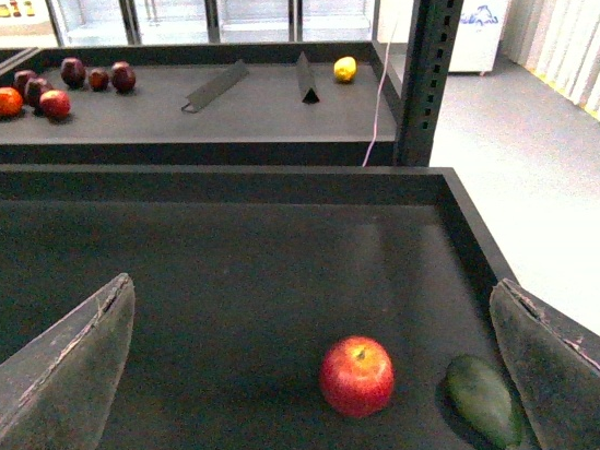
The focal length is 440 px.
* **the red apple near (355, 376) grip opening:** 8 cm
* **the red apple near (355, 376) distance to camera:** 46 cm
* **camera range to the green fruit near (483, 401):** 45 cm
